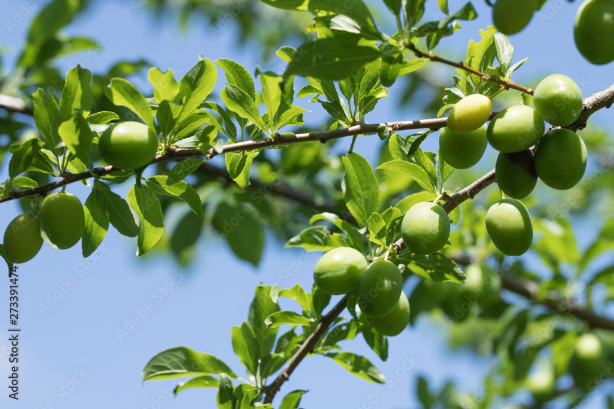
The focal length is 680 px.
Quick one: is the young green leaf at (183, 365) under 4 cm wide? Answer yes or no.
Yes
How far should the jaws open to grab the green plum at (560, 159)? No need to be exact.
3 cm
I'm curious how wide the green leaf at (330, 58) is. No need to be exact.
2 cm
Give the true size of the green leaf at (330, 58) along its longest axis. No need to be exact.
4 cm
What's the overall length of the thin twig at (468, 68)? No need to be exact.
7 cm
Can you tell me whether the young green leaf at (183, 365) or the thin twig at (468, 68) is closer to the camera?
The thin twig
